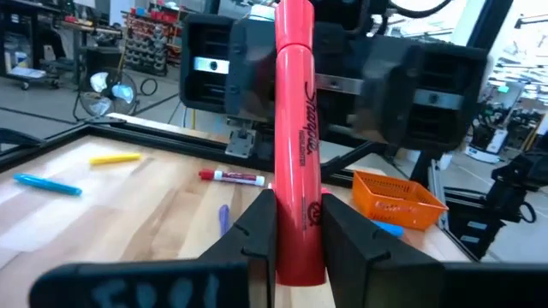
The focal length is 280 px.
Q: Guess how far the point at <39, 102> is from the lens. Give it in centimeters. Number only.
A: 280.5
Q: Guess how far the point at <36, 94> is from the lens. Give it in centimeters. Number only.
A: 298.2
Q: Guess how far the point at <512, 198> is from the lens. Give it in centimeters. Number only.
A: 62.6
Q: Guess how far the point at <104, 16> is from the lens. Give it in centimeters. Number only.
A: 405.6
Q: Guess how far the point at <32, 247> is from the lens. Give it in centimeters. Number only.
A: 27.2
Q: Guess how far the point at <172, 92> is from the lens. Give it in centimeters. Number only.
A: 419.5
